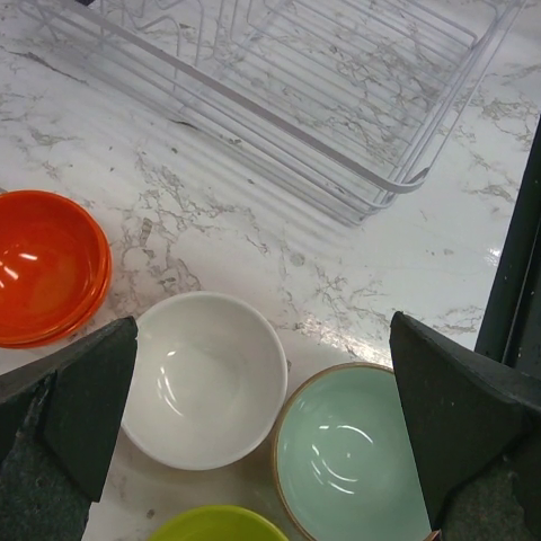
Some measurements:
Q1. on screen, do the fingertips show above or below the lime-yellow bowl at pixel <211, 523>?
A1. above

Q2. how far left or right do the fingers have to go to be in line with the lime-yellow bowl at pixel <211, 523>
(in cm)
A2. left: 3.3 centimetres

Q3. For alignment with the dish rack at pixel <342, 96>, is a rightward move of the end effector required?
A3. yep

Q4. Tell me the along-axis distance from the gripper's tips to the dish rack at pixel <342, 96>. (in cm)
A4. 34.3 centimetres

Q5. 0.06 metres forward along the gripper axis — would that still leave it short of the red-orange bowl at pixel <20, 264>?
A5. yep

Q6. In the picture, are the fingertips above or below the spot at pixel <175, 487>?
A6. above

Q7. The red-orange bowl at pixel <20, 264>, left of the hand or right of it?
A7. left

